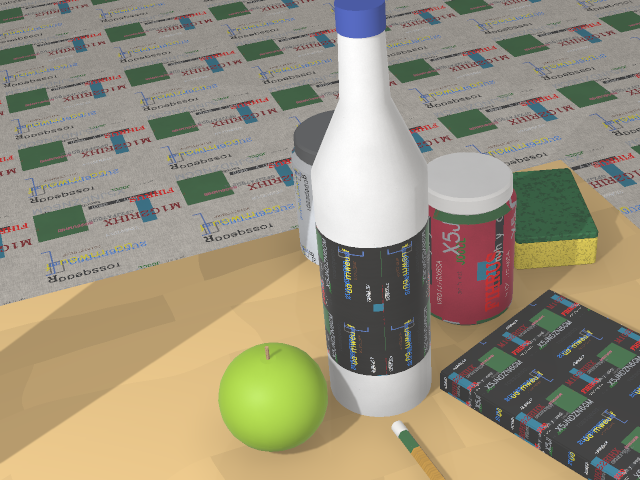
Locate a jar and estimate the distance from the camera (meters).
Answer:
[470, 237], 0.761 meters

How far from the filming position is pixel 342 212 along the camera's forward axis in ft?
2.118

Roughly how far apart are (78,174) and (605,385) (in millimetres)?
1861

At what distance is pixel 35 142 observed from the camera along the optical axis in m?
2.548

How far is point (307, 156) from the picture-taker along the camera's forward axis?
0.833 meters

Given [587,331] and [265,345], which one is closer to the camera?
[265,345]

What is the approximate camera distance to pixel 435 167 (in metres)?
0.786

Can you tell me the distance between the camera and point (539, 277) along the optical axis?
86.1cm

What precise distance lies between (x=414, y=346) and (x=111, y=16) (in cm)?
269.3

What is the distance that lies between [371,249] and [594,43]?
2.296 metres

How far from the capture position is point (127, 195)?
2.307m

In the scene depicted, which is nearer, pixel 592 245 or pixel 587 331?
pixel 587 331

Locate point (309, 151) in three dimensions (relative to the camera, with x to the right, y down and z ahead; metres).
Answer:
(-0.009, -0.072, 0.830)

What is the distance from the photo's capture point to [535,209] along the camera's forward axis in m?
0.885

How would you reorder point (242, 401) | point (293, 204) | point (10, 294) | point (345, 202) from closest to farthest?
point (345, 202) → point (242, 401) → point (10, 294) → point (293, 204)

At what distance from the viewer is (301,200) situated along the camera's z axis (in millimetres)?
864

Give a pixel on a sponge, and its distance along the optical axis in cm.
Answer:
(552, 221), 86.8 cm

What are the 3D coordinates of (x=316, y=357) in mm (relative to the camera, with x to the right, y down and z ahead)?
(-3, 92, 799)

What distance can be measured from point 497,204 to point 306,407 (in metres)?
0.209
